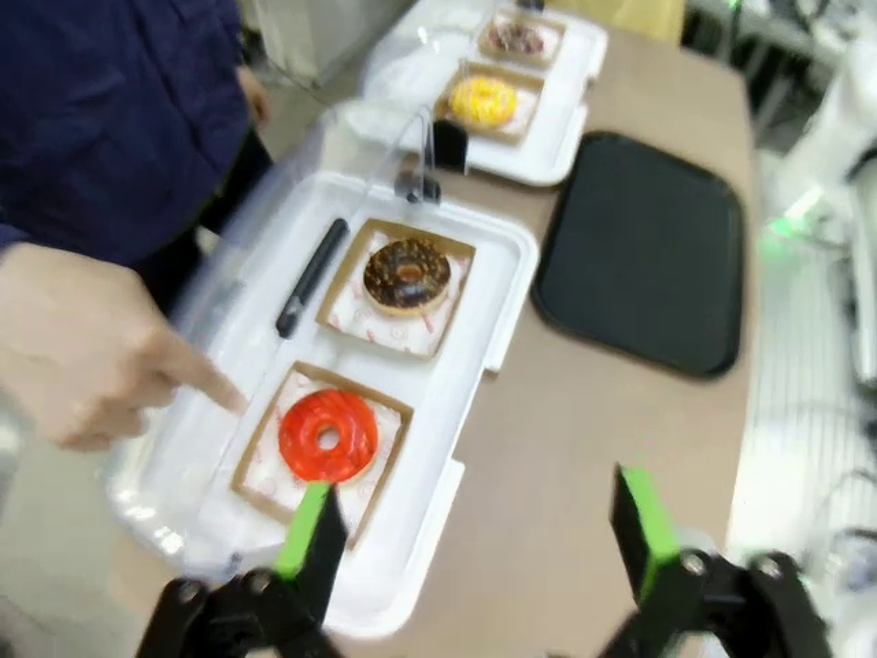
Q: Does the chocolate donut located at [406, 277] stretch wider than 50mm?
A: Yes
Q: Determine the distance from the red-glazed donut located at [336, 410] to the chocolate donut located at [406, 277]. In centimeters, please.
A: It's about 16.1cm.
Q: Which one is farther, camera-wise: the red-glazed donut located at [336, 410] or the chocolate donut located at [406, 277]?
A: The chocolate donut.
